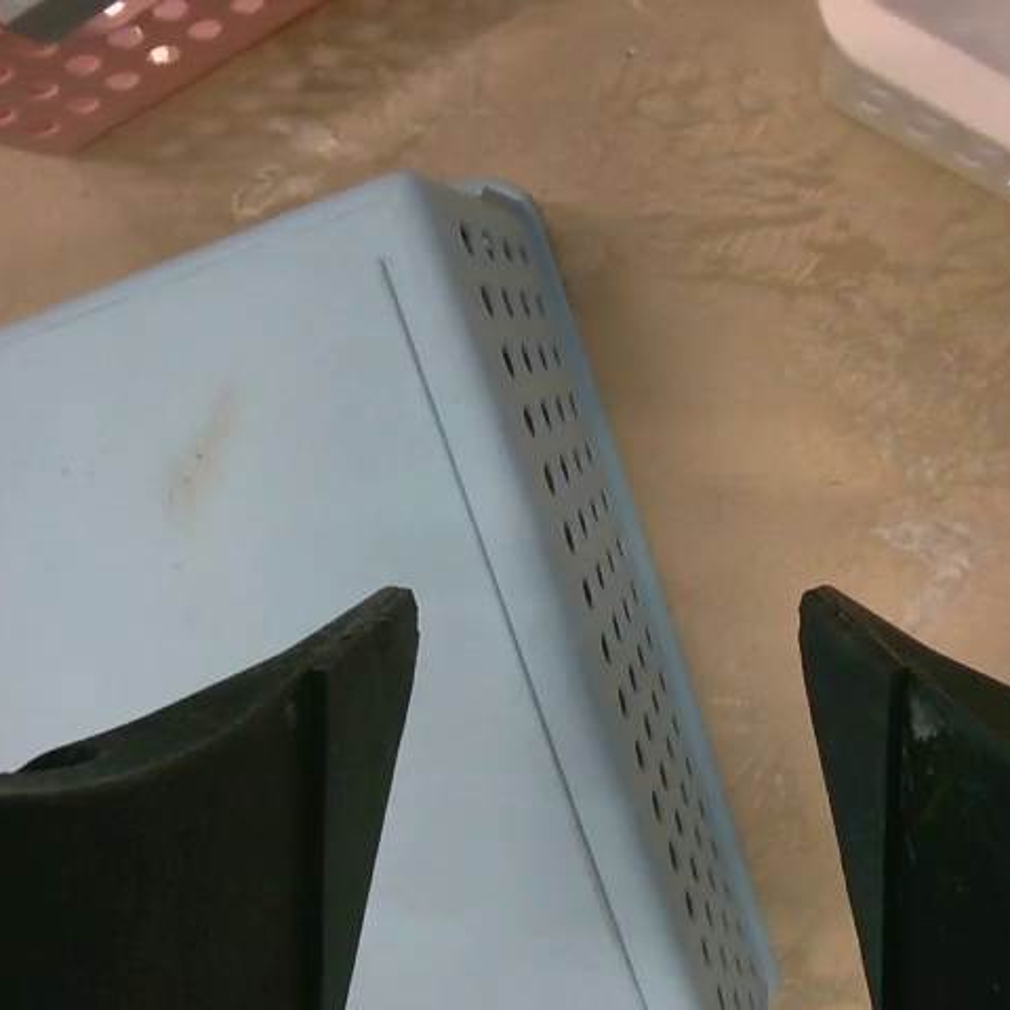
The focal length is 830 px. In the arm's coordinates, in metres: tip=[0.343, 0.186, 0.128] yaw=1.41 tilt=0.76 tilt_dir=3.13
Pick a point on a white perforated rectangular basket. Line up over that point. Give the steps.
White perforated rectangular basket: at (327, 409)
Going straight down, the gripper lands at: (660, 515)
Offset right in the picture ≈ -0.066 m
Offset up in the picture ≈ 0.035 m
Picture right, in the arm's axes = (cos(yaw), sin(yaw)) = (cos(1.41), sin(1.41)) = (0.160, 0.987)
Picture up, in the arm's axes = (-sin(yaw), cos(yaw)) = (-0.987, 0.160)
Move = offset right · picture right + offset up · picture up = -0.066 · (0.160, 0.987) + 0.035 · (-0.987, 0.160) = (-0.045, -0.060) m
Target = tip + move = (0.343, 0.186) + (-0.045, -0.060) = (0.298, 0.126) m
Distance to move = √((-0.045)² + (-0.060)²) = 0.075 m
Lined up before the move (within 0.02 m)? 0.075 ≥ 0.02, so no
